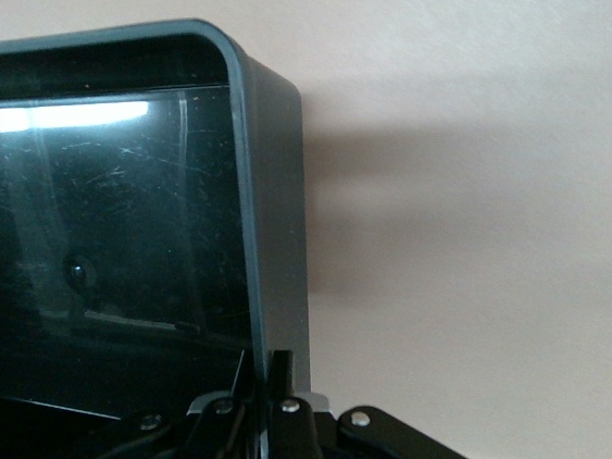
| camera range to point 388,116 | 9.5 in |
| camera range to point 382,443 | 4.0 in |
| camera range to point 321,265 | 11.0 in |
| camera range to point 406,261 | 10.4 in |
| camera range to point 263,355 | 5.0 in |
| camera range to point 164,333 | 10.2 in |
